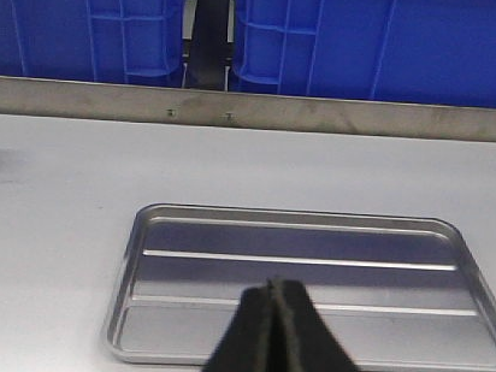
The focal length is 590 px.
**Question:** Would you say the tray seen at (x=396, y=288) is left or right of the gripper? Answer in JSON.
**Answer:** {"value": "right"}

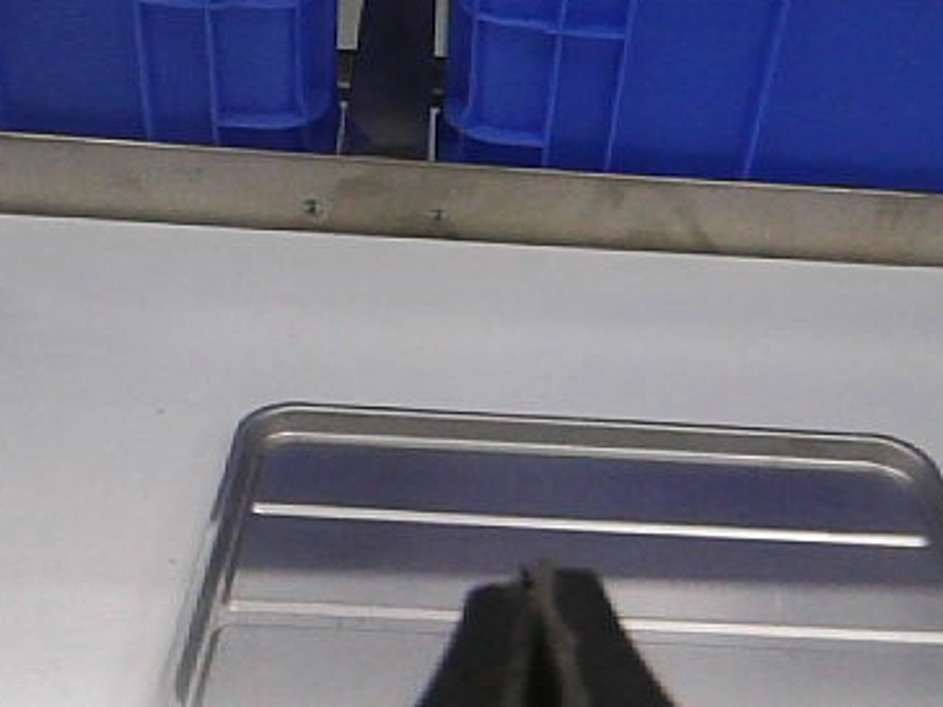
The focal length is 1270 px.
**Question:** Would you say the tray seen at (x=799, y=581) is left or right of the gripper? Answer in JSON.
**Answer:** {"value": "right"}

